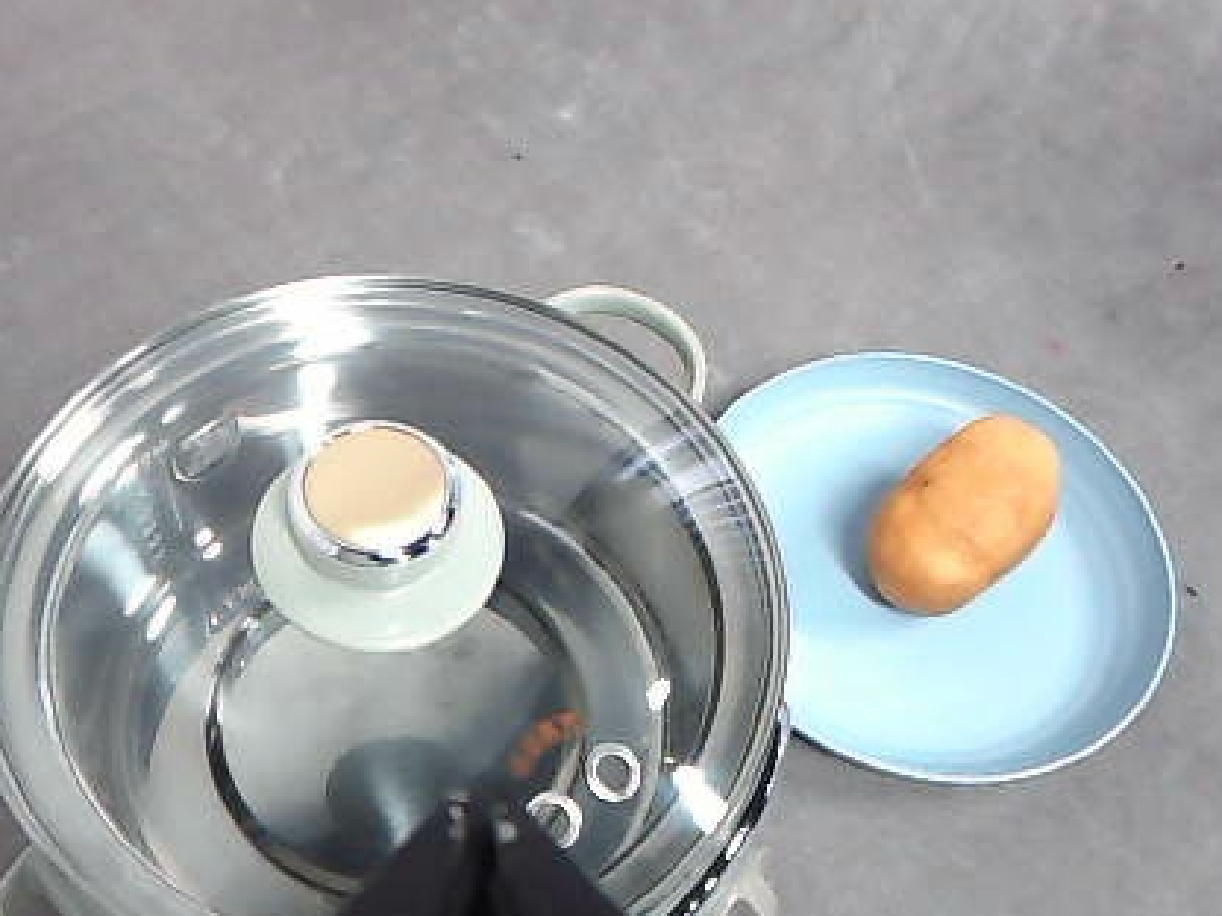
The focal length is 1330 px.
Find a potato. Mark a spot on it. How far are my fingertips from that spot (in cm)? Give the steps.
Where the fingertips would meet: pixel (479, 831), depth ≈ 13.3 cm
Potato: pixel (976, 503), depth ≈ 51.4 cm
Forward = object depth - fingertip depth = 51.4 - 13.3 = 38.1 cm
Right of the fingertips ≈ 19.1 cm
Down from the fingertips ≈ -4.9 cm
Straight-line distance = √(forward² + right² + down²) = √(38.1² + 19.1² + (-4.9)²) = 42.9 cm
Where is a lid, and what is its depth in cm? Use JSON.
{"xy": [377, 547], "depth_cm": 34.6}
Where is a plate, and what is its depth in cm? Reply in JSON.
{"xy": [997, 691], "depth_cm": 53.1}
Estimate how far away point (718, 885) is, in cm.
36.7
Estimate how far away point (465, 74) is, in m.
0.705
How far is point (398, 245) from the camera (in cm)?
64.6
